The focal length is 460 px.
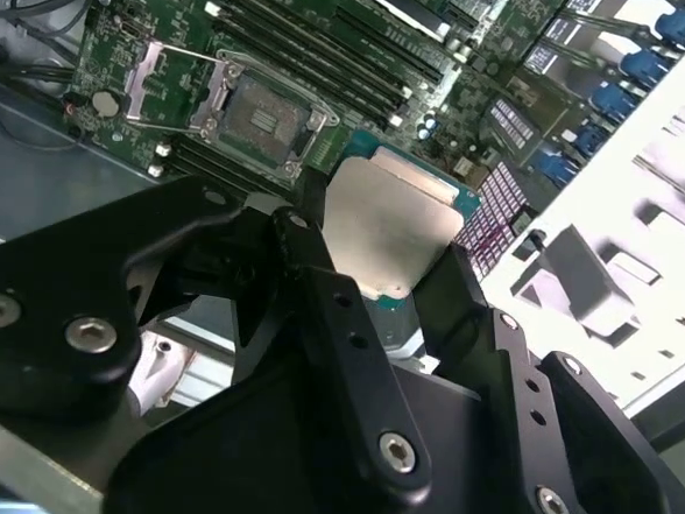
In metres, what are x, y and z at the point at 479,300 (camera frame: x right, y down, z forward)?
(0.038, 0.012, 0.127)

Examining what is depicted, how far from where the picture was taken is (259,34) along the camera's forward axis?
0.33m

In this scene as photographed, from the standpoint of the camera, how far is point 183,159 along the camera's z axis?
1.252 feet

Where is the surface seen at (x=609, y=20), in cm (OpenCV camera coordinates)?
(14.7, -13.0, 24.6)

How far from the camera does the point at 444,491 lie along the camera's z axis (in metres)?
0.07

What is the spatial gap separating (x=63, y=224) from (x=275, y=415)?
0.05 meters

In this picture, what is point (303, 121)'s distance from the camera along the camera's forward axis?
0.36 meters

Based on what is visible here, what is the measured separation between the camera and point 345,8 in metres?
0.32

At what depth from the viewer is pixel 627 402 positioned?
538 mm

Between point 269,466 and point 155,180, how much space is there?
0.37m

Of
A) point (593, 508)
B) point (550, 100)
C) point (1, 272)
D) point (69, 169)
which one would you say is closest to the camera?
point (1, 272)

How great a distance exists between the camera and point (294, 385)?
0.247 ft

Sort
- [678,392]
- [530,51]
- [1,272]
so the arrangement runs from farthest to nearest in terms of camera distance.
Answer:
[678,392], [530,51], [1,272]

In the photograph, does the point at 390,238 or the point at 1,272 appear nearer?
the point at 1,272

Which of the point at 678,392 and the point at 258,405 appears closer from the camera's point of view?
the point at 258,405

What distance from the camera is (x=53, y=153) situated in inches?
13.80

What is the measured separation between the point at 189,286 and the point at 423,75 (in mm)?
283

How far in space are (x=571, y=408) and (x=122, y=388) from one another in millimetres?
92

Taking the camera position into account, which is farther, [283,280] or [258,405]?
[283,280]

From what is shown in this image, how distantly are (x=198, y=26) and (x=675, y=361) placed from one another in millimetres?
576

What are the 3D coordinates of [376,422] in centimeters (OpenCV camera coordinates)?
(0.5, 2.3, 6.4)

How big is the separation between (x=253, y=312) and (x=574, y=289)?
0.907 feet

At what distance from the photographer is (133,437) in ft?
0.20
